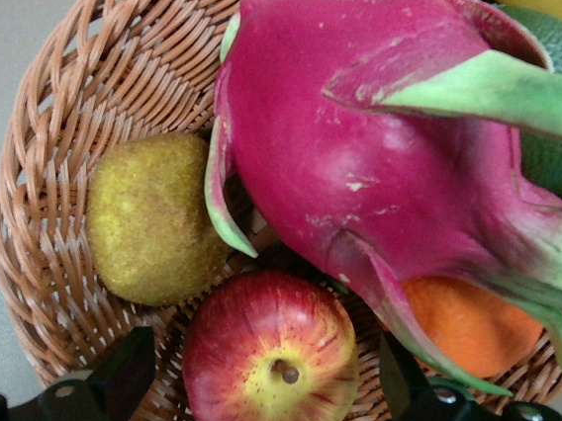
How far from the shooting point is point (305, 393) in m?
0.14

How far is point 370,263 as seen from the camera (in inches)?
4.38

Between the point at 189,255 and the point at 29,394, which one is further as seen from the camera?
the point at 29,394

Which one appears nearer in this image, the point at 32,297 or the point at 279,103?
the point at 279,103

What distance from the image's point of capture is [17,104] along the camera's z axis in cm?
12.9

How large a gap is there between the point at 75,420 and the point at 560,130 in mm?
122

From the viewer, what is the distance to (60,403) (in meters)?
0.10

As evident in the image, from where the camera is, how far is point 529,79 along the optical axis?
0.269 ft

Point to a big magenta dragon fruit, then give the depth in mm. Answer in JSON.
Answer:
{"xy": [368, 144], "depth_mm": 98}

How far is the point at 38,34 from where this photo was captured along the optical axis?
0.19 meters

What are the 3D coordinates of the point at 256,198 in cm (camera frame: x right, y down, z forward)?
(-0.8, -0.4, 12.8)

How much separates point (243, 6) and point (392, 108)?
7.0cm

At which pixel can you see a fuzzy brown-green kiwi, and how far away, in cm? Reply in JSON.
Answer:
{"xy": [153, 218], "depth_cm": 13.6}

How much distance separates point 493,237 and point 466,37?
58 millimetres

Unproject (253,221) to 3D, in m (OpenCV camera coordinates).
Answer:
(-0.013, 0.006, 0.188)

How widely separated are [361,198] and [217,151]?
0.05 metres

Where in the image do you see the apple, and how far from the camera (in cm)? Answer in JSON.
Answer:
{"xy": [269, 357], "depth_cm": 13.9}

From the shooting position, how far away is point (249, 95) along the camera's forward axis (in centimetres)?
11.6

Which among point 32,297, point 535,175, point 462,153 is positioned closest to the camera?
point 462,153

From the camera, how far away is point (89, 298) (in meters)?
0.15
